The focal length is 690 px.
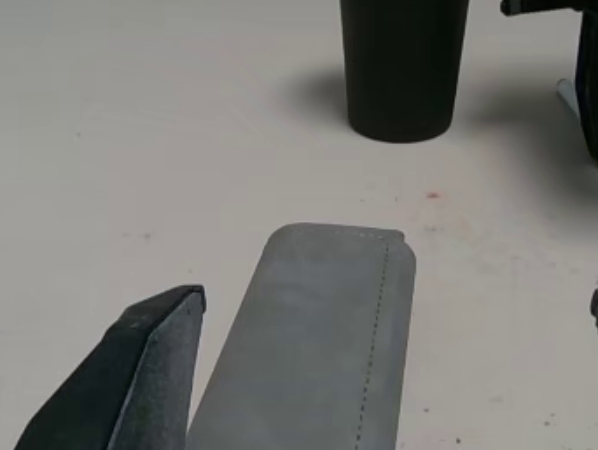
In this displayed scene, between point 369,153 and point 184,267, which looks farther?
point 369,153

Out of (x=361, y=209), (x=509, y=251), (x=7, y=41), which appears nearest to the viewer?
(x=509, y=251)

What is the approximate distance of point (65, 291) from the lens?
0.930 ft

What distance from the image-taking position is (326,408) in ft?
0.62

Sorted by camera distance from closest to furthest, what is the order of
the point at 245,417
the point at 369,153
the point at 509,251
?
the point at 245,417, the point at 509,251, the point at 369,153

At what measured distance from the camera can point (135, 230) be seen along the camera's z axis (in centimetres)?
31.8

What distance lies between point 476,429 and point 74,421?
0.515ft

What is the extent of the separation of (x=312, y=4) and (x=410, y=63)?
0.28m

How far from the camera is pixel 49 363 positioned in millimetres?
249

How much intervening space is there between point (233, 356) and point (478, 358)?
87 mm

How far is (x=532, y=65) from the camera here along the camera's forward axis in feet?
1.50

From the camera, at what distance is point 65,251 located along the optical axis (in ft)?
1.01

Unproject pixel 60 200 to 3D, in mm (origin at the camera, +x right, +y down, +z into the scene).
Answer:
(-117, -12, 344)

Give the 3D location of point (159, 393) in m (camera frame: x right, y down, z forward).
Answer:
(-0.020, 0.025, 0.101)

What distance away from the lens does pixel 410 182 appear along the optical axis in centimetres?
33.8

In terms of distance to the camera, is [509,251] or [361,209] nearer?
[509,251]

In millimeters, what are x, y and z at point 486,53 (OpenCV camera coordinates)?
(134, -121, 479)

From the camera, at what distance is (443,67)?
0.35m

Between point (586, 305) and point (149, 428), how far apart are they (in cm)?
20.7

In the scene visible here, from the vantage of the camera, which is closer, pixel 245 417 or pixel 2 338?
pixel 245 417

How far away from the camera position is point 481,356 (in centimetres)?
23.8

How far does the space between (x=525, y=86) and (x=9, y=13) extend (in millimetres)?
455

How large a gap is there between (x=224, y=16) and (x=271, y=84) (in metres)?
0.16
